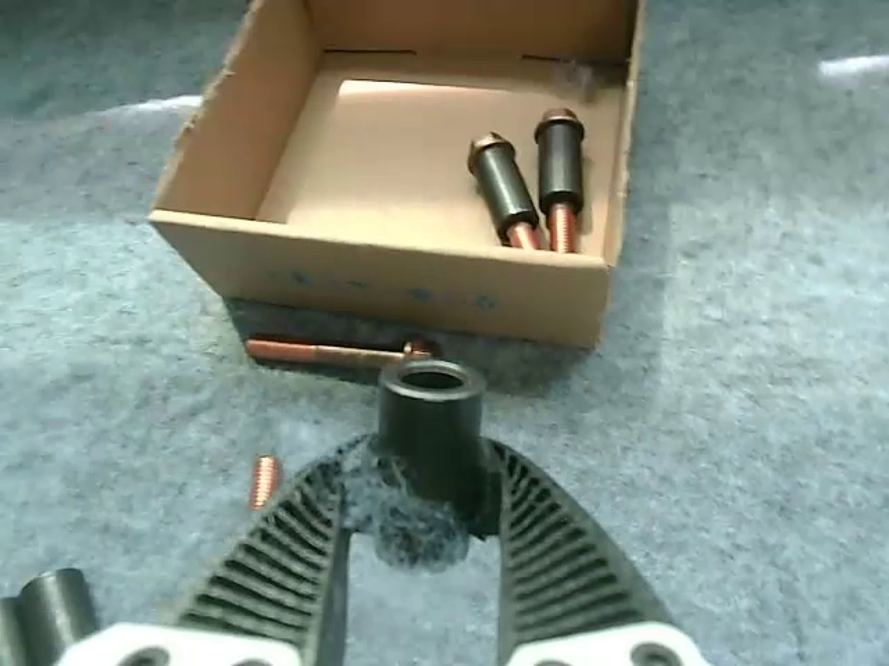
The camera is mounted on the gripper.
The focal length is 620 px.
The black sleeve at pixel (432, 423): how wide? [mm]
around 17 mm

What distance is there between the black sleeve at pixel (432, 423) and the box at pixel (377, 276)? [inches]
around 4.6 in

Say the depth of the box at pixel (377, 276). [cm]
around 21.1 cm

